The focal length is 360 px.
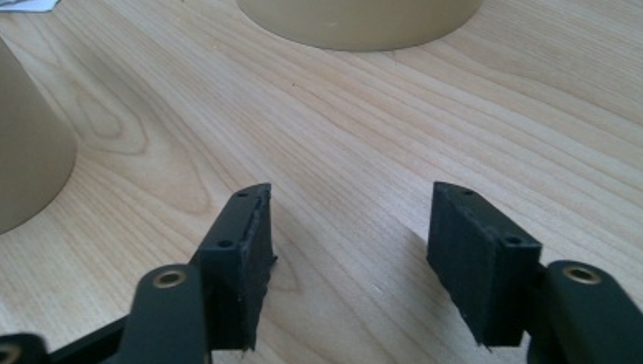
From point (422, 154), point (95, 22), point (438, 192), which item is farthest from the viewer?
point (95, 22)

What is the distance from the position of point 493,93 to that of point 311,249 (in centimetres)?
9.8

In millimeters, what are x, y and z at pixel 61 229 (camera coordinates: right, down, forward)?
(-83, 15, 114)

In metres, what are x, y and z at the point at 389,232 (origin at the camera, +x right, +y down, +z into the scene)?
(0.021, 0.016, 0.113)

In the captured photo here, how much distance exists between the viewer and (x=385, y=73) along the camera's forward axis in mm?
151

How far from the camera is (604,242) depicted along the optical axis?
11.1 cm

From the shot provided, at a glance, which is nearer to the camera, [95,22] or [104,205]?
[104,205]

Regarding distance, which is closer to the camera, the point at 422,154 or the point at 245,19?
the point at 422,154

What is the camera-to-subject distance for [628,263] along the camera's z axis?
107 millimetres

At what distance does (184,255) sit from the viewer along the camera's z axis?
0.357 feet

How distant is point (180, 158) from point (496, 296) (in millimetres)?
108

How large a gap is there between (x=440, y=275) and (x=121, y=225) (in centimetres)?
9.8

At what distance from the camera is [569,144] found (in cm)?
13.1

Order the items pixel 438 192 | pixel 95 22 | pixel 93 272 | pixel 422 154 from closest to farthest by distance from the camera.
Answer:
1. pixel 438 192
2. pixel 93 272
3. pixel 422 154
4. pixel 95 22

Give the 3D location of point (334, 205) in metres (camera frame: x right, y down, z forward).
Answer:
(0.004, 0.008, 0.118)

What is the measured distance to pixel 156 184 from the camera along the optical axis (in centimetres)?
12.2

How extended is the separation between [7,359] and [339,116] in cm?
11.4

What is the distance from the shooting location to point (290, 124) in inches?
5.36

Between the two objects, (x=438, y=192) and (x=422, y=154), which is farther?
(x=422, y=154)

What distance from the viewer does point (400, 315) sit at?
0.326ft

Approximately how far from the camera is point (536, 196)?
11.9 cm

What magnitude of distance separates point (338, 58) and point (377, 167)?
0.06 meters

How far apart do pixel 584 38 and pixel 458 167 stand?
0.10m
